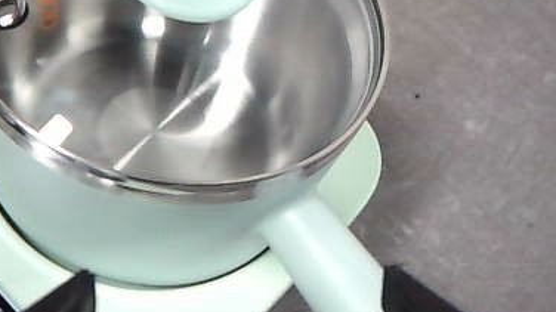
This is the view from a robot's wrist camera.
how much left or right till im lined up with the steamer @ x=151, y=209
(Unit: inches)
Left by 1 in.
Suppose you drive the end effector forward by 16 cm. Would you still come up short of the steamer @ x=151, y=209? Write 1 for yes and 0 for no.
0
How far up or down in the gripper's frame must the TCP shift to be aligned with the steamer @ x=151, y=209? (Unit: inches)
Down by 1 in.
